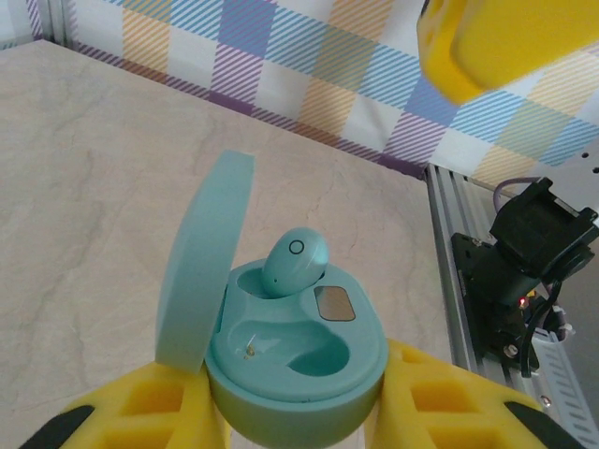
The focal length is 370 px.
Are the camera and the point at column 303, row 290 separated by more than 18 cm? Return a boolean. Answer: False
Which one's further back, the point at column 173, row 98 or the point at column 279, row 270? Reply in plain English. Answer: The point at column 173, row 98, it's more distant.
Which one's further back, the point at column 214, row 400 or the point at column 416, row 96? Reply in plain English. Answer: The point at column 416, row 96 is deeper.
From the camera's point of view, is the point at column 110, row 282 more than 20 cm away? Return a boolean. Answer: True
